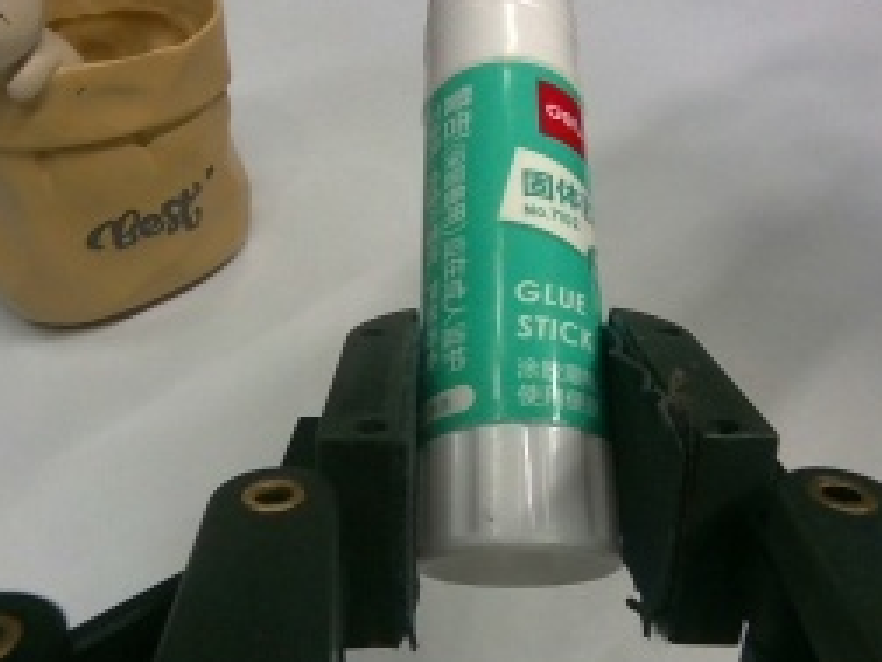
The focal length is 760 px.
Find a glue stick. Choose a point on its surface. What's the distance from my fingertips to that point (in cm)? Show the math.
Where the fingertips would meet: at (505, 401), depth: about 11.4 cm
Glue stick: at (516, 450), depth: about 7.6 cm
Ahead = object depth - fingertip depth = 7.6 - 11.4 = -3.8 cm
Right of the fingertips: about -0.2 cm
Down from the fingertips: about 0.2 cm
Distance = sqrt(ahead^2 + right^2 + down^2) = sqrt((-3.8)^2 + (-0.2)^2 + 0.2^2) = 3.8 cm
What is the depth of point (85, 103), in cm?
17.5
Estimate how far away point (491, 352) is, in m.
0.08
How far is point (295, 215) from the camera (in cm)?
26.5
